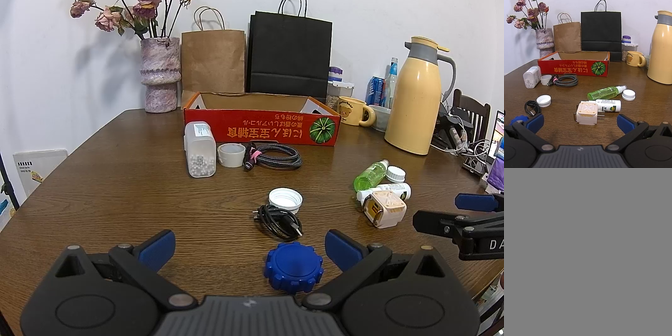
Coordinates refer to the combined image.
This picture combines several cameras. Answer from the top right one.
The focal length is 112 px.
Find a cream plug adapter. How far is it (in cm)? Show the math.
Location: (586, 113)
Opposite edges: (576, 112), (597, 113)
Span in pixels = sqrt((597 - 576)^2 + (113 - 112)^2) = 21 px
True span ≈ 4.2 cm
Depth = focal length * true span / span in pixels = 112 * 4.2 / 21 = 22.4 cm
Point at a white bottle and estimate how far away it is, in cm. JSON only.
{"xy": [608, 105], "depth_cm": 25.2}
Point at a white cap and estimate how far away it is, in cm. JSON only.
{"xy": [628, 94], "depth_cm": 30.1}
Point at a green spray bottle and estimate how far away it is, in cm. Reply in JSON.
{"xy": [605, 92], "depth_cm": 29.2}
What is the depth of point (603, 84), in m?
0.398
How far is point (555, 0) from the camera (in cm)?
65.1
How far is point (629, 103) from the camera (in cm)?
29.0
